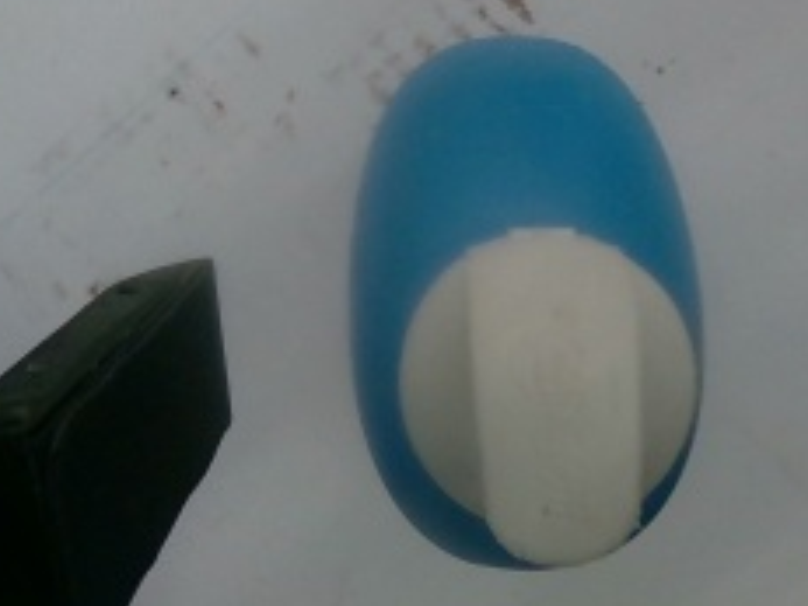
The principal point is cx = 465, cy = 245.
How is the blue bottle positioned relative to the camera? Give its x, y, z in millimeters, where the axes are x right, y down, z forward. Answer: (6, 3, 82)
